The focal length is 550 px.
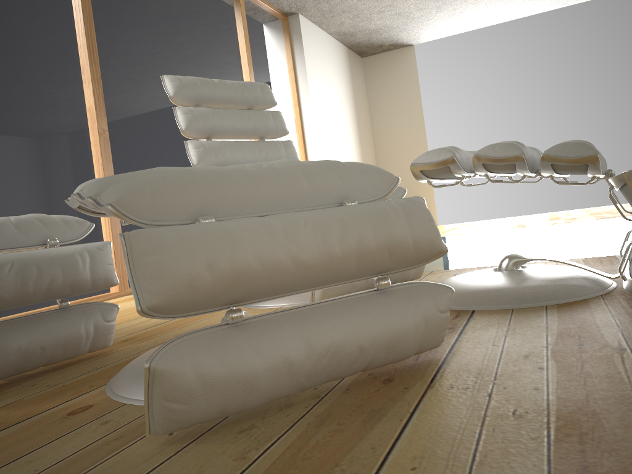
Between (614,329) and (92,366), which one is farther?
(92,366)

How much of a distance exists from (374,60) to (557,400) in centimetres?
728

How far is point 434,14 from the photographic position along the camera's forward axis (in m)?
6.28

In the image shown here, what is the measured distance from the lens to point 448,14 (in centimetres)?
634

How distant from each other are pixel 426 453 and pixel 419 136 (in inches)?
276

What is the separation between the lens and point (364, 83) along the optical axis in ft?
24.9

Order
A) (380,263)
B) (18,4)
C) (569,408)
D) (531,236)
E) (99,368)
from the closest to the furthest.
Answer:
(569,408)
(380,263)
(99,368)
(18,4)
(531,236)

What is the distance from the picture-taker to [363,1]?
5613 mm

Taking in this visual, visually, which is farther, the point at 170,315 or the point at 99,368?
the point at 99,368

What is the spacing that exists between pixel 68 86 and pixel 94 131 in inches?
10.8

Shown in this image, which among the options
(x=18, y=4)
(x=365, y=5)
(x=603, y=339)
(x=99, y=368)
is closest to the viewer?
(x=603, y=339)

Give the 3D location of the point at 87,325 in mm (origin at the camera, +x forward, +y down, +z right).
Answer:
(1382, 265, -578)

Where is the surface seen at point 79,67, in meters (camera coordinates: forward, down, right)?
(3.04, -0.85, -1.32)

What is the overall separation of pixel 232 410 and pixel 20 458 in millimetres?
312

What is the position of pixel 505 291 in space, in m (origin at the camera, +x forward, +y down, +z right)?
(1.41, 0.18, 0.49)

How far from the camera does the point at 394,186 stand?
1.09 meters

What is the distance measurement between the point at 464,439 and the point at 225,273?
372mm

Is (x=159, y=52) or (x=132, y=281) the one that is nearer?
(x=132, y=281)

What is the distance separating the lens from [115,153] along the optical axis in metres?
3.22

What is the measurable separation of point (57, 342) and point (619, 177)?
4.46ft

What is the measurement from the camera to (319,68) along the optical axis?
6047 mm

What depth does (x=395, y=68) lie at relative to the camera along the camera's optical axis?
7455 millimetres

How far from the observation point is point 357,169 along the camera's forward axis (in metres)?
1.06
